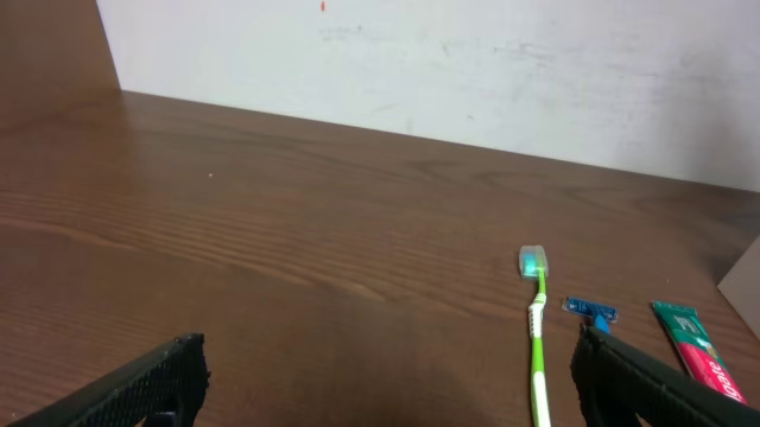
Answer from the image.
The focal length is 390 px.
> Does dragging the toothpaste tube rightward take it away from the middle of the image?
Yes
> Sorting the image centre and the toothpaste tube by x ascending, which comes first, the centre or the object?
The centre
